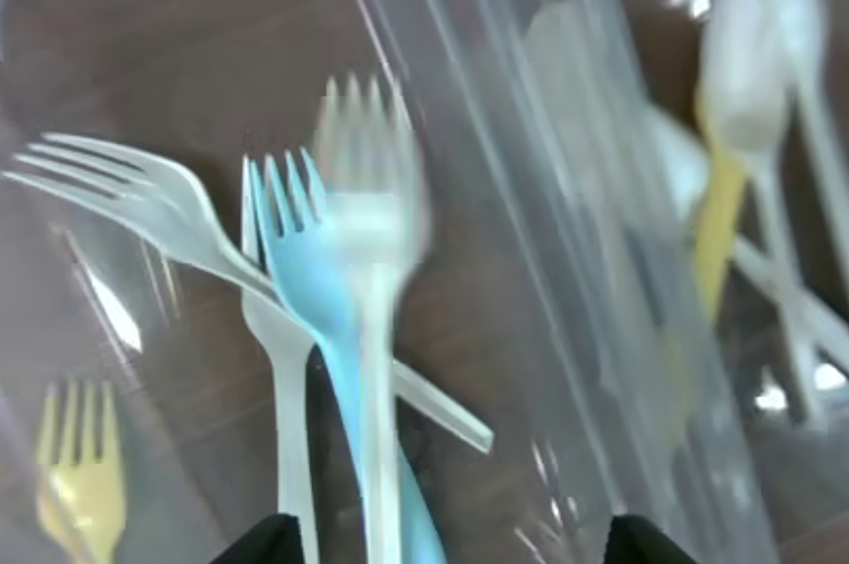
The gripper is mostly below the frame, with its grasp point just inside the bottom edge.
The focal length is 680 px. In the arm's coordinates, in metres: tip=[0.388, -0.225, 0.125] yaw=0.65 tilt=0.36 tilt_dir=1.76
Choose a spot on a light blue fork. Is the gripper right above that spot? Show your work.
Light blue fork: pixel (339, 337)
Where the gripper would land: (390, 355)
Error right in the picture ≈ -0.017 m
Error up in the picture ≈ 0.008 m
Picture right, in the arm's axes = (cos(yaw), sin(yaw)) = (cos(0.65), sin(0.65)) = (0.796, 0.605)
Picture up, in the arm's axes = (-sin(yaw), cos(yaw)) = (-0.605, 0.796)
Move = error right × picture right + error up × picture up = -0.017 × (0.796, 0.605) + 0.008 × (-0.605, 0.796) = (-0.018, -0.004) m
Target = tip + move = (0.388, -0.225) + (-0.018, -0.004) = (0.370, -0.229) m
Length of the move = √((-0.018)² + (-0.004)²) = 0.018 m
Lined up (within 0.02 m)? 0.018 < 0.02, so yes
